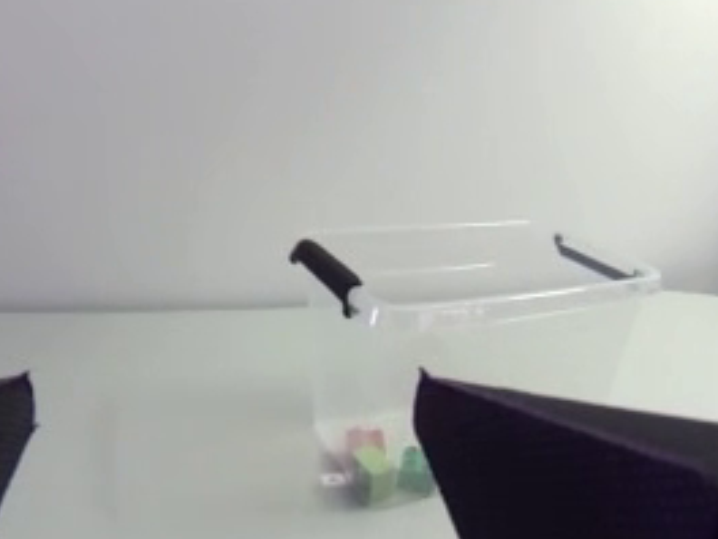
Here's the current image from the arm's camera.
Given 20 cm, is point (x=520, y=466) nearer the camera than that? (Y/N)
Y
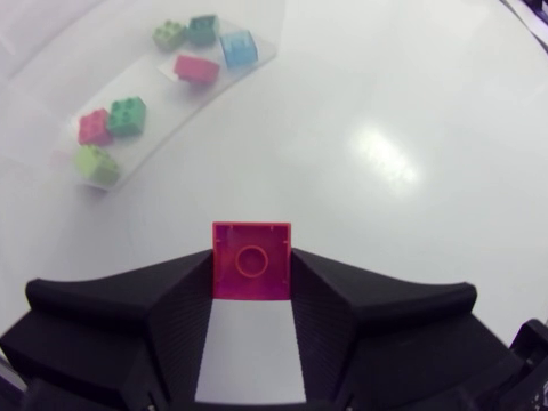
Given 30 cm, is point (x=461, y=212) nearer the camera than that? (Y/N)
Y
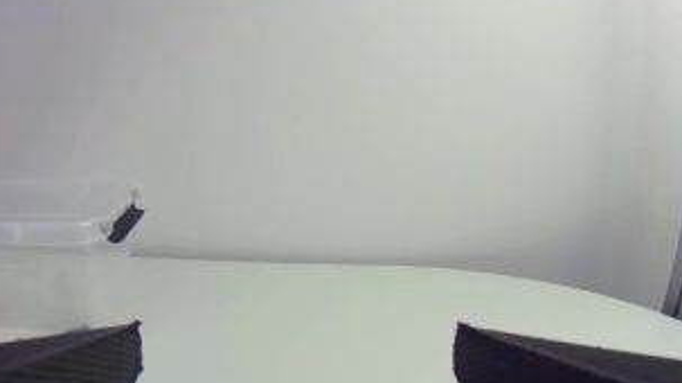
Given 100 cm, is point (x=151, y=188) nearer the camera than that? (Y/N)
Y
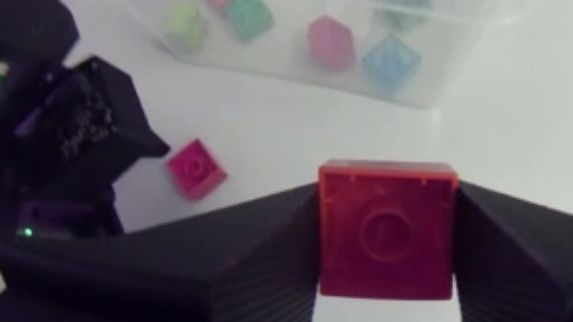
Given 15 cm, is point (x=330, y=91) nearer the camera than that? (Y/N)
N
